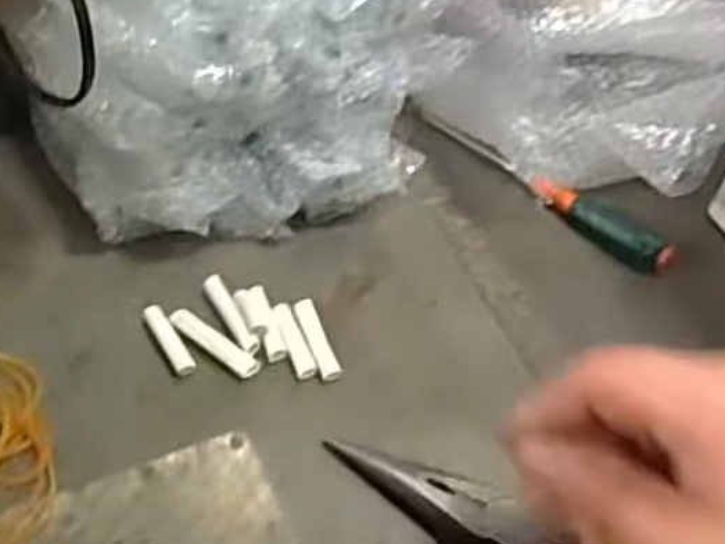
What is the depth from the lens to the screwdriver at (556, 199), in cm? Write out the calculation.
Edges: (415, 107), (666, 267)
Actual size across the line of sight ≈ 14.7 cm
Apparent size = √((666 - 415)² + (267 - 107)²) = 298 px
Focal length ≈ 960 px
Distance from the camera = focal length · actual size / apparent size = 960 · 14.7 / 298 = 47.4 cm
